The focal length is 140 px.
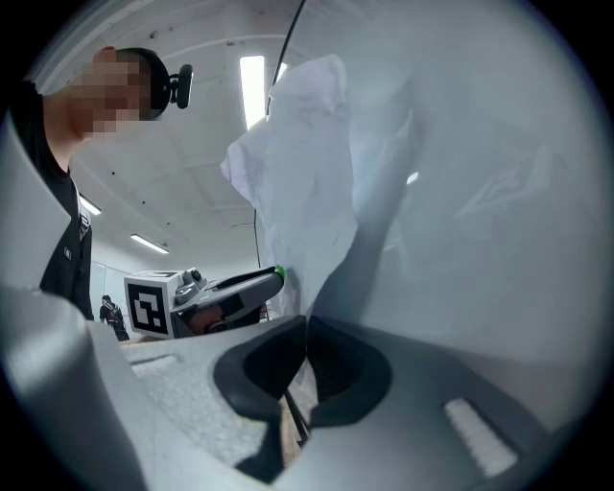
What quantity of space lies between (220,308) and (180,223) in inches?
210.02

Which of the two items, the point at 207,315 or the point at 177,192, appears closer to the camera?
the point at 207,315

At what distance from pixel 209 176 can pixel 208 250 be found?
2.742m

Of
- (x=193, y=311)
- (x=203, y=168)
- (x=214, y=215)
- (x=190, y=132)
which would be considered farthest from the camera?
(x=214, y=215)

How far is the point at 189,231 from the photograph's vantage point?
412.3cm

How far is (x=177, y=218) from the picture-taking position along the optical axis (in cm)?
344.1

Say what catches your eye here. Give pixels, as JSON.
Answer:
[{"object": "paper", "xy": [307, 181]}]

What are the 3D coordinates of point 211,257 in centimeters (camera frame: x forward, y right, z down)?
(447.6, -334.2, 48.9)

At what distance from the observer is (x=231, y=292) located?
0.149 meters

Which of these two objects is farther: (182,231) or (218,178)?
(182,231)

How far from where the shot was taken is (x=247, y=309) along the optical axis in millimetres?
157

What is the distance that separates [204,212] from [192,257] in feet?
6.080

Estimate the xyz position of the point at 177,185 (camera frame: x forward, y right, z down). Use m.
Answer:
(2.555, -3.015, -1.346)

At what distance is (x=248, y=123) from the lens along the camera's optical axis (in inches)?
46.81

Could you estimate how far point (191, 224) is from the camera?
3.918 meters

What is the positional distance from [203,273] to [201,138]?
425.7 cm

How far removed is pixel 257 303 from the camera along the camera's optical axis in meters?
0.163

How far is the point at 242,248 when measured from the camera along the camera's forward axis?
4.787m
